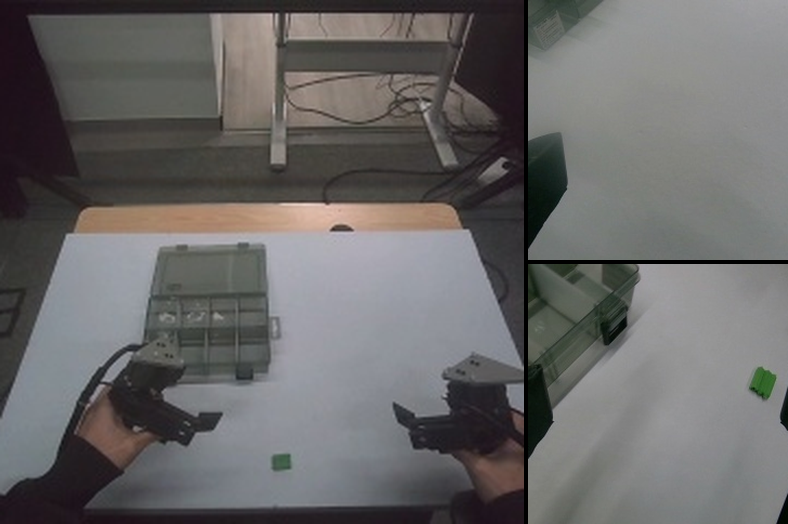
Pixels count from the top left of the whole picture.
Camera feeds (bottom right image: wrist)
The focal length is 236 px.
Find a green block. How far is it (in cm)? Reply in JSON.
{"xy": [761, 382], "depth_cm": 20.6}
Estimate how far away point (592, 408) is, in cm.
17.2
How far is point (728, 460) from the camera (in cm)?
18.0
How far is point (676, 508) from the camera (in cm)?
15.9
